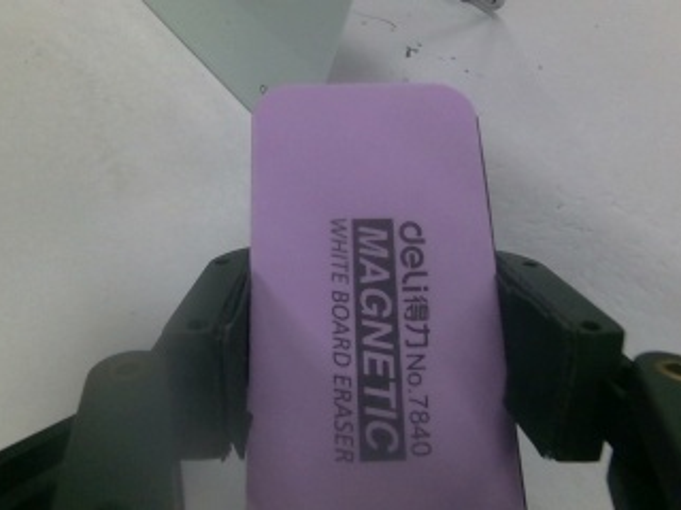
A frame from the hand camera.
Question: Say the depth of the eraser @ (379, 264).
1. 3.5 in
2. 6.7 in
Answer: 1.

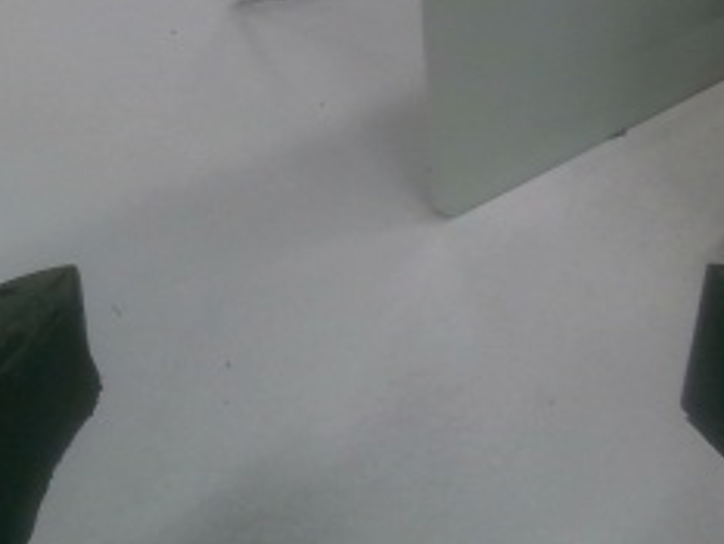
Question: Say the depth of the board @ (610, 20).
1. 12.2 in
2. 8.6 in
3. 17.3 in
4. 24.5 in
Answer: 2.

